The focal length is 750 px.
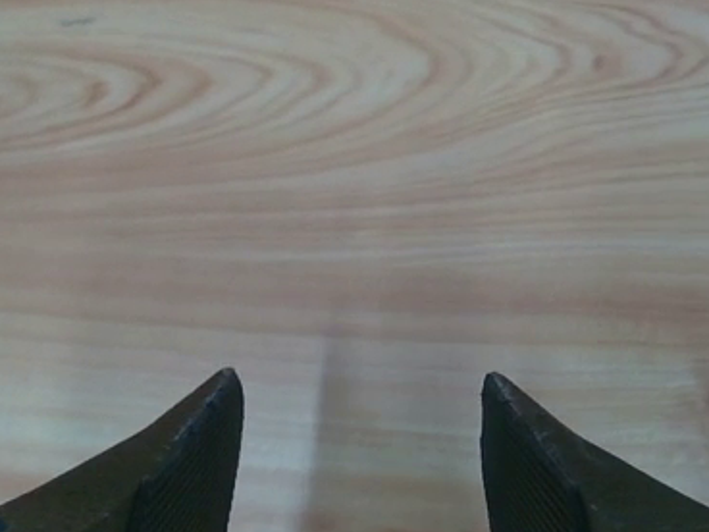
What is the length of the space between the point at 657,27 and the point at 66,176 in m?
0.175

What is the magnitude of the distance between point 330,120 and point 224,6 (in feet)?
0.175

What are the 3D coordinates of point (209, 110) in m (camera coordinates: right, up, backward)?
(-0.043, 0.046, -0.225)

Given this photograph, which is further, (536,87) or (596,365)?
(536,87)

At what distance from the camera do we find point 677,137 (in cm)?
19.2

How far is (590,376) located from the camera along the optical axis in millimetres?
182

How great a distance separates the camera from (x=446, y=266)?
0.197m

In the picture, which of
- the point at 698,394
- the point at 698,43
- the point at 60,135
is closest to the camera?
the point at 698,394

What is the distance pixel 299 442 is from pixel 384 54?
0.363 feet

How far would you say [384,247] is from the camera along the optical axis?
20.2 cm

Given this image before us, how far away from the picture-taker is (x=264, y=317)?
0.671 ft

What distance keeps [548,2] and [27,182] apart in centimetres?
16.3

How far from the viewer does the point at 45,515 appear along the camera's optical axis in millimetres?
81

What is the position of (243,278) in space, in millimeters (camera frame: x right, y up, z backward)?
(-31, -4, -209)

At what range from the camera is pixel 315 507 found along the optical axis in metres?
0.188

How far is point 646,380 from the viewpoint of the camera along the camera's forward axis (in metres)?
0.179

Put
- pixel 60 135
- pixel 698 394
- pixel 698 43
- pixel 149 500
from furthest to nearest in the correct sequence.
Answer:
1. pixel 60 135
2. pixel 698 43
3. pixel 698 394
4. pixel 149 500

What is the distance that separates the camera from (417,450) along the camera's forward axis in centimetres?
18.7

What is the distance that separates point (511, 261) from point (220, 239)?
81 millimetres

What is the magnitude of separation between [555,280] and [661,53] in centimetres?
6.8

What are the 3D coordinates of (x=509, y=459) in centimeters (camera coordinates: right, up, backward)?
(2.5, -3.1, -11.8)

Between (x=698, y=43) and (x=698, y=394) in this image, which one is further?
(x=698, y=43)

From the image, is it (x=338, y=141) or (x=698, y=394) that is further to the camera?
(x=338, y=141)
